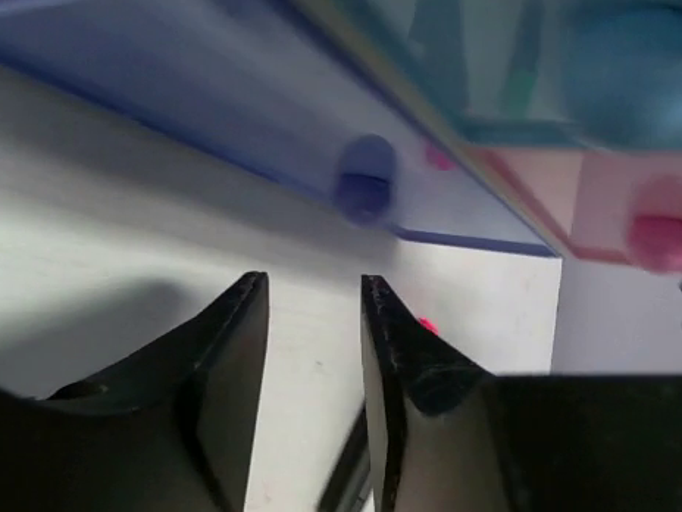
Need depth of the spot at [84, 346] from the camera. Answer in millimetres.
Close to 145 mm.
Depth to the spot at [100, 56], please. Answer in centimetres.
Estimated at 10.4 cm.
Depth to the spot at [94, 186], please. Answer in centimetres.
Roughly 14.1 cm.
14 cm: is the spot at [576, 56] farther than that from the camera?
no
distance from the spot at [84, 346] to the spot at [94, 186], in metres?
Close to 0.040 m.
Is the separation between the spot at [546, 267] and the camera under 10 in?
no
